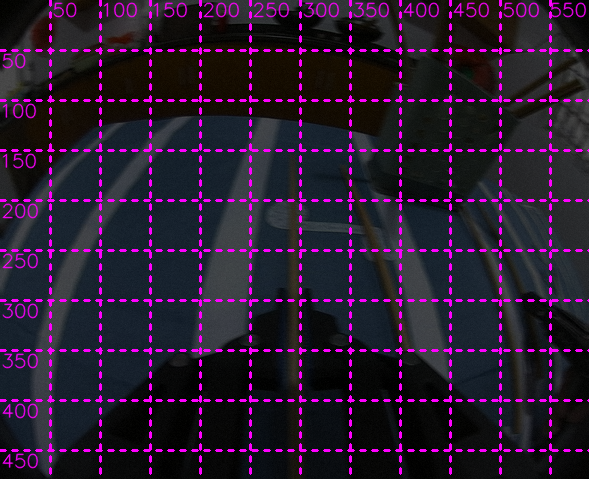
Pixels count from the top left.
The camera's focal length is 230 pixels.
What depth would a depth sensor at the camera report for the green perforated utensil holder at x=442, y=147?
approximately 16.9cm
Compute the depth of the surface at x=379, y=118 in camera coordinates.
approximately 120.8cm
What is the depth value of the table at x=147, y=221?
approximately 15.2cm
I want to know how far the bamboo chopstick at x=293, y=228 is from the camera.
approximately 16.2cm
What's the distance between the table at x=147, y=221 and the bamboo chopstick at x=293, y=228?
approximately 11.5cm
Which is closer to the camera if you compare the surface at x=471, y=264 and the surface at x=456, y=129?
the surface at x=456, y=129
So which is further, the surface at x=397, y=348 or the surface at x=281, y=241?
the surface at x=281, y=241
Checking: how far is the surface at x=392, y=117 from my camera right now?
approximately 18.0cm
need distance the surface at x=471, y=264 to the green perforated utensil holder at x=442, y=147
approximately 11.8cm
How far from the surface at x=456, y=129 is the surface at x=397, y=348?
approximately 19.0cm
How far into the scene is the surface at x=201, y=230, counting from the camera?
approximately 15.5cm
